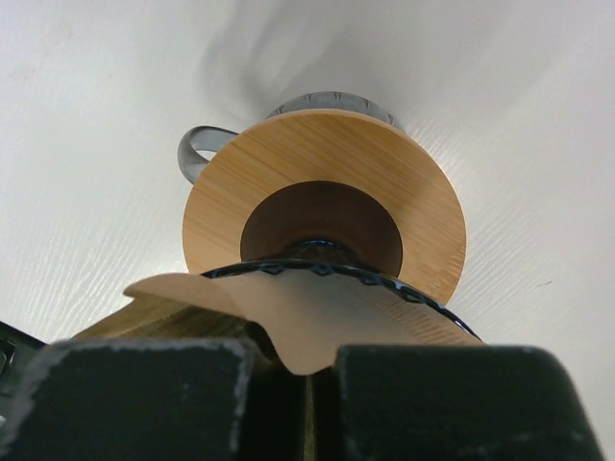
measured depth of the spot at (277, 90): 23.2 centimetres
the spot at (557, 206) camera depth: 25.1 centimetres
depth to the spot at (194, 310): 7.0 centimetres
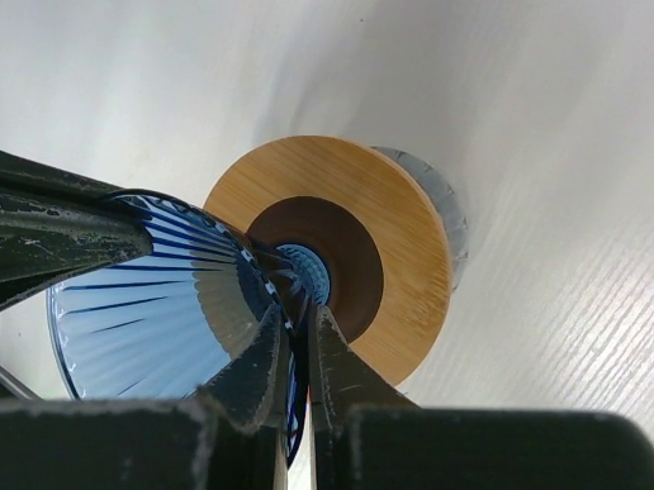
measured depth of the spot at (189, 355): 19.2 centimetres
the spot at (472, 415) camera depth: 3.3 centimetres
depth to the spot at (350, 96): 31.1 centimetres
